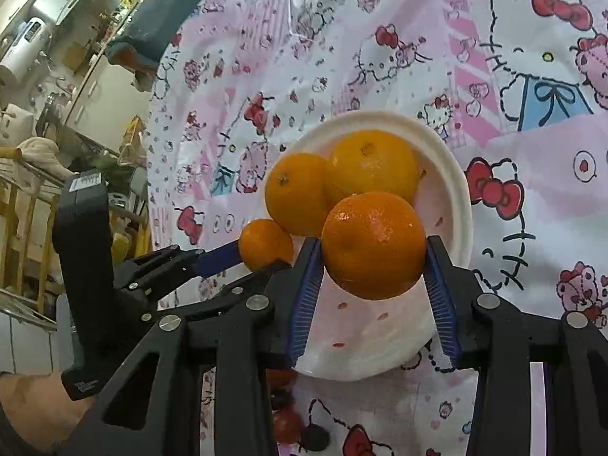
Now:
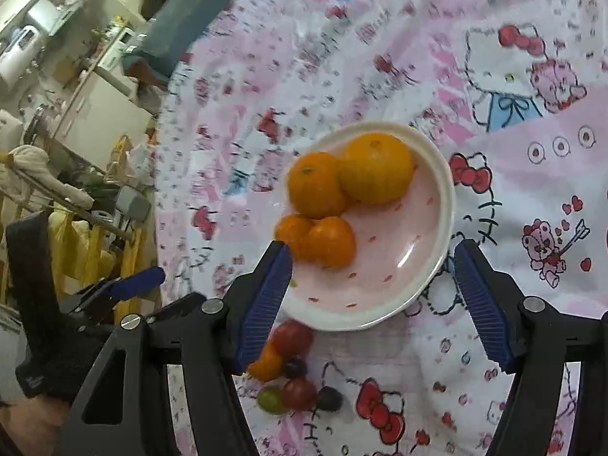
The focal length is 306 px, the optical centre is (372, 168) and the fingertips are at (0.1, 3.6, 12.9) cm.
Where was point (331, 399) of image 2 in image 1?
[317, 436]
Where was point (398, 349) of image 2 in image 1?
[391, 401]
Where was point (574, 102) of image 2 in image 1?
out of view
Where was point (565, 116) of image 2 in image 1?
out of view
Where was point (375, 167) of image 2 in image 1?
[366, 177]
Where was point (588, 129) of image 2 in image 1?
out of view
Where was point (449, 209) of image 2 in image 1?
[464, 237]
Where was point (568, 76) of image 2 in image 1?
out of view
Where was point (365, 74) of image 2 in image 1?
[363, 50]
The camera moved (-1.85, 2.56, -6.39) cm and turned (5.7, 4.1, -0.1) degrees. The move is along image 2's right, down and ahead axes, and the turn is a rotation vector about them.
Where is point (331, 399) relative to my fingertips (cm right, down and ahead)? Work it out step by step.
Same point in image 1: (317, 436)
Lens distortion: too large to triangulate
Depth ≈ 19.3 cm
Right of the camera ≈ -3.4 cm
Down from the camera ≈ 18.6 cm
Offset = (right, down, depth) − fingertips = (-3.4, 18.6, 19.3) − (0.1, 3.6, 12.9) = (-3.5, 15.0, 6.4) cm
Between the fingers? no
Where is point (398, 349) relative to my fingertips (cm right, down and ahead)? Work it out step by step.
Same point in image 1: (391, 401)
Lens distortion: too large to triangulate
Depth ≈ 19.8 cm
Right of the camera ≈ 1.9 cm
Down from the camera ≈ 13.5 cm
Offset = (right, down, depth) − fingertips = (1.9, 13.5, 19.8) − (0.1, 3.6, 12.9) = (1.8, 9.9, 6.9) cm
Between the fingers? no
